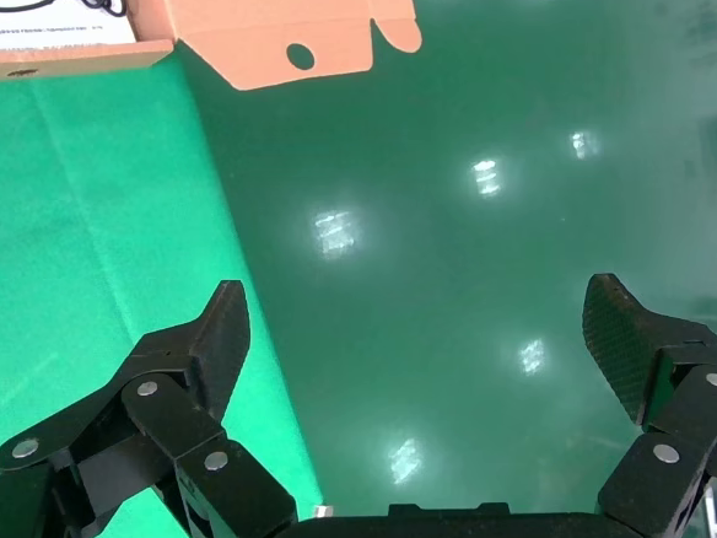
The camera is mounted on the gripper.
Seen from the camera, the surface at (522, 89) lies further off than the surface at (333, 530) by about 21.6 in.
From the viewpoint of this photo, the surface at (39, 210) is 14.4 in away.
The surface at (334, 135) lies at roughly 18.5 in from the camera.
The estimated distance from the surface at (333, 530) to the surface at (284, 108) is 16.2 in.
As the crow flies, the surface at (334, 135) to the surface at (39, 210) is 9.2 in.
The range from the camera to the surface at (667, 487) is 2.9 in.
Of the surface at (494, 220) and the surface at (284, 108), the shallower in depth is the surface at (284, 108).
